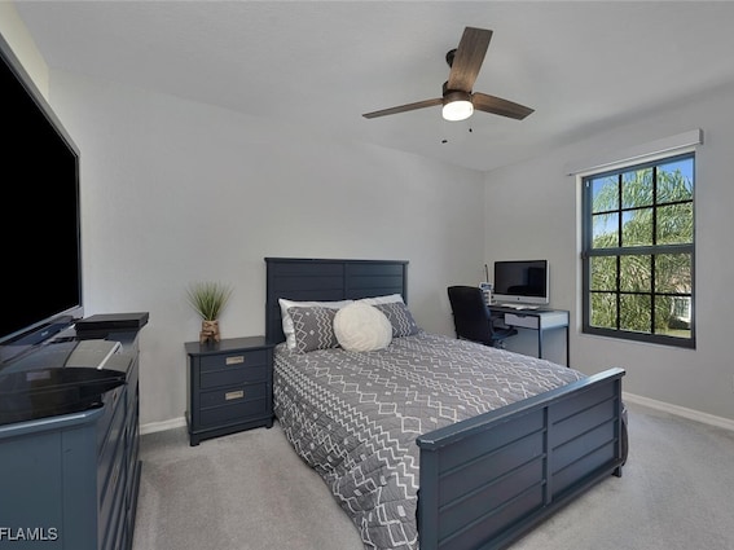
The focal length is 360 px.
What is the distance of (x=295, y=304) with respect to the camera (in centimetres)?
287

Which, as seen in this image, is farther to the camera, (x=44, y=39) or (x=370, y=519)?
(x=44, y=39)

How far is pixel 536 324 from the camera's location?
3.33 m

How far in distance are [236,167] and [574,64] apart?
2511mm

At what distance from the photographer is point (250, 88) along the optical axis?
2.55 meters

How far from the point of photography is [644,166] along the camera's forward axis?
121 inches

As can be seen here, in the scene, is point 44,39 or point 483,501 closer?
point 483,501

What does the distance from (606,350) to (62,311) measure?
400 centimetres

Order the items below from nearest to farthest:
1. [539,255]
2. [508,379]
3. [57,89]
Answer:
[508,379], [57,89], [539,255]

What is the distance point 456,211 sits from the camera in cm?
428

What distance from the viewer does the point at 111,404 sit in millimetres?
1036

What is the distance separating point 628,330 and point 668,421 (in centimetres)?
87

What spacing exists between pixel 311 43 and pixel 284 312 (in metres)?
1.84

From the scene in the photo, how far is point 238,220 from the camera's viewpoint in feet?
9.64

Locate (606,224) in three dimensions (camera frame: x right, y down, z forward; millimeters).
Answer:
(2385, -503, 3426)

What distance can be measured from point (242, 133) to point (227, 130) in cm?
12

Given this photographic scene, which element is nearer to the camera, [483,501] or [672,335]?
[483,501]

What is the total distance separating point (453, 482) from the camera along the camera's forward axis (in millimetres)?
1304

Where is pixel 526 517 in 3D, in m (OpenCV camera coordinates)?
(0.70, 1.06, 1.53)

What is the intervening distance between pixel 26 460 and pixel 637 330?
4.02 m

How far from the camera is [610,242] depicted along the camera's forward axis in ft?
11.1

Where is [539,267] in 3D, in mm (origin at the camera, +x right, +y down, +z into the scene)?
(1866, -85, 3758)

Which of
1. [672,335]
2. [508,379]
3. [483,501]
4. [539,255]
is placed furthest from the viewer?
[539,255]
